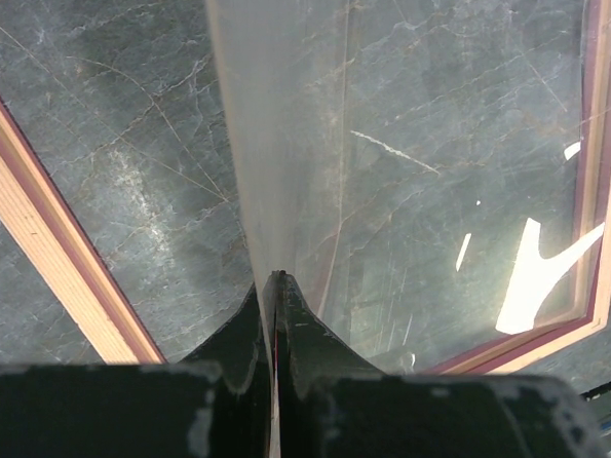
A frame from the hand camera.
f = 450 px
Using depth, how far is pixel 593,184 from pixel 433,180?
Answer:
12.3 cm
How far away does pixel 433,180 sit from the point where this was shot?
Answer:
27.0 cm
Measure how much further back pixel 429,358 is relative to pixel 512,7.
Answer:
11.4 cm
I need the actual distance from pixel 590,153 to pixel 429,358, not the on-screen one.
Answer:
18.2 cm
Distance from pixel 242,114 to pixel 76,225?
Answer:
9.7 cm
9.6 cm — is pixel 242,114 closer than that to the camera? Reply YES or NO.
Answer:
NO
